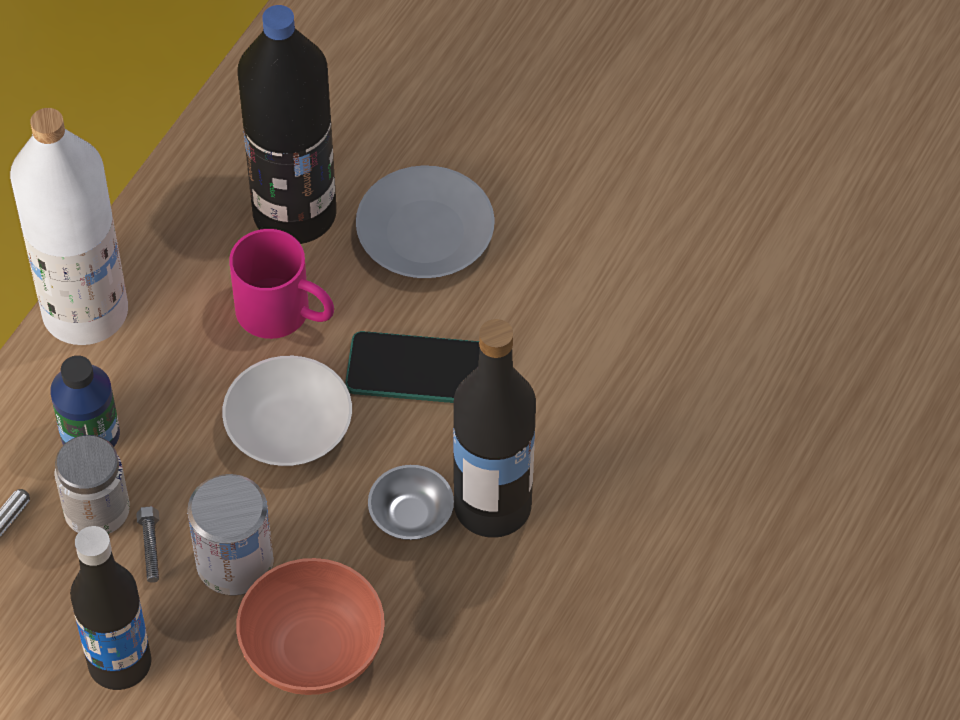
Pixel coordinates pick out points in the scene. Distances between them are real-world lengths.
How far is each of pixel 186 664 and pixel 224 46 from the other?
1676 millimetres

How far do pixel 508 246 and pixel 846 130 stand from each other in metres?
0.392

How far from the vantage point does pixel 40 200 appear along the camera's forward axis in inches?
102.27

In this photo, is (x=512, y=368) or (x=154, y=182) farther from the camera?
(x=154, y=182)

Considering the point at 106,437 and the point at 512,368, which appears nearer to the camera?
the point at 512,368

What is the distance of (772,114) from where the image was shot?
2961mm

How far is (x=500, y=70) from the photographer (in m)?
2.992

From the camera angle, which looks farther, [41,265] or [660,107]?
[660,107]

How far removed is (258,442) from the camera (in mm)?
2728

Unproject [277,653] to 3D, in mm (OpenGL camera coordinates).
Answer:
(-190, -276, -2603)

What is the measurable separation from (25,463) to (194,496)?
23.4cm

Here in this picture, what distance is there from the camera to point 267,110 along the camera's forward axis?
2.680 metres

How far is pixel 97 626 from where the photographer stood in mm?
2479

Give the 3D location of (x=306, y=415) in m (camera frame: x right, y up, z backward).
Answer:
(-0.172, -0.055, -2.747)

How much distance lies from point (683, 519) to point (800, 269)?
324 millimetres

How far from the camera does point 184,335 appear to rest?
2.803 meters

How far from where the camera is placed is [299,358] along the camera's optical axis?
2.753 m
